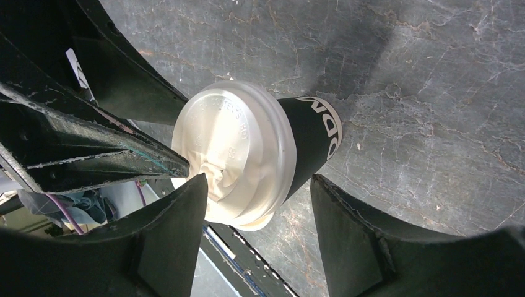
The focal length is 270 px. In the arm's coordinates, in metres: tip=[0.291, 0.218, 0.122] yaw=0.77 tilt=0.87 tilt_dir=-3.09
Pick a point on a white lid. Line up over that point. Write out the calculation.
White lid: at (234, 142)
Where the gripper would land: (258, 179)
Error right in the image ≈ -0.014 m
Error up in the image ≈ 0.020 m
Image right, in the arm's axes = (cos(yaw), sin(yaw)) = (cos(0.77), sin(0.77)) = (0.718, 0.696)
Image up, in the arm's axes = (-sin(yaw), cos(yaw)) = (-0.696, 0.718)
Move = error right × image right + error up × image up = -0.014 × (0.718, 0.696) + 0.020 × (-0.696, 0.718) = (-0.024, 0.005) m
Target = tip + move = (0.291, 0.218) + (-0.024, 0.005) = (0.267, 0.223) m
Length of the move = √((-0.024)² + 0.005²) = 0.025 m
Lined up before moving (within 0.02 m)? 0.025 ≥ 0.02, so no
